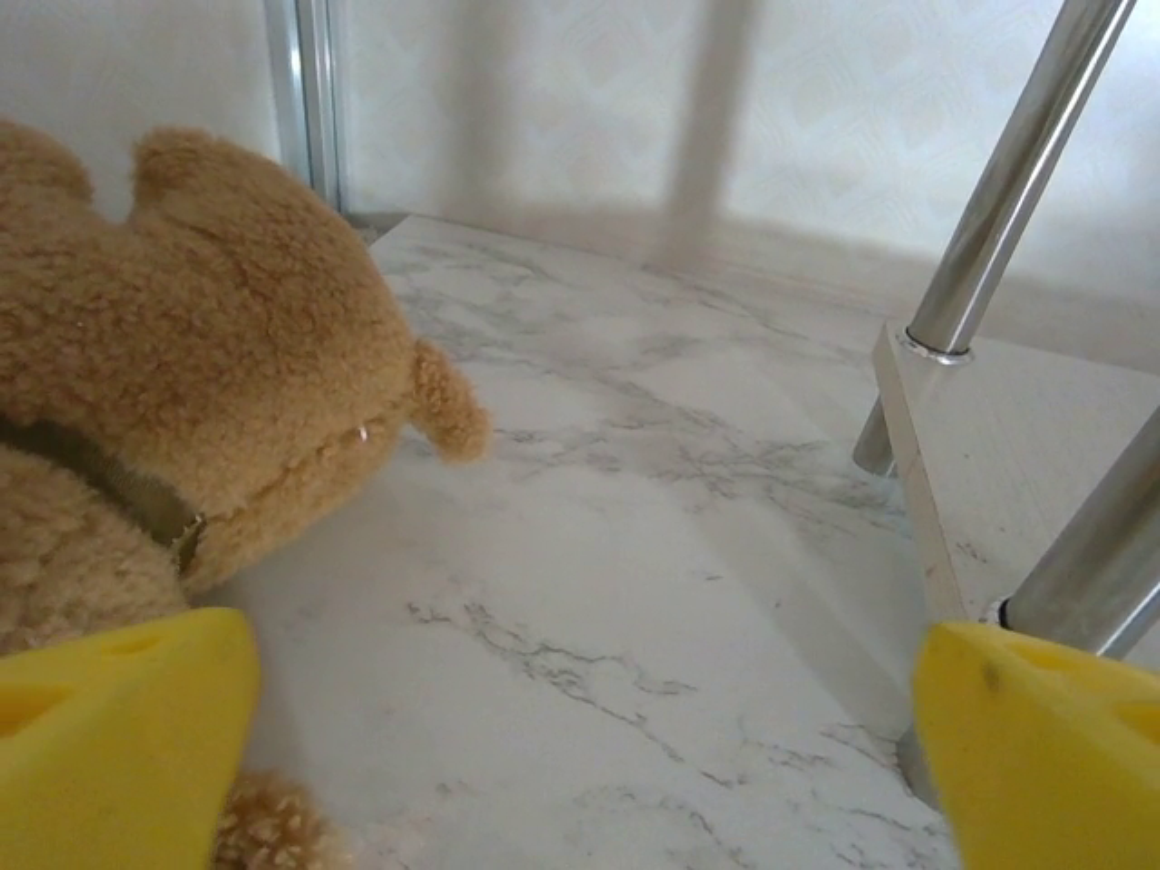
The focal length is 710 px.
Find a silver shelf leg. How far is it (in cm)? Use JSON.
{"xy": [1081, 40], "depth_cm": 22.5}
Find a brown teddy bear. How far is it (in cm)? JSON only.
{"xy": [214, 367], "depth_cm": 18.3}
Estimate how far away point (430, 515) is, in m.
0.27
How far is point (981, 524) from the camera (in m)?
0.21
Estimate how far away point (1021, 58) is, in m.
0.38
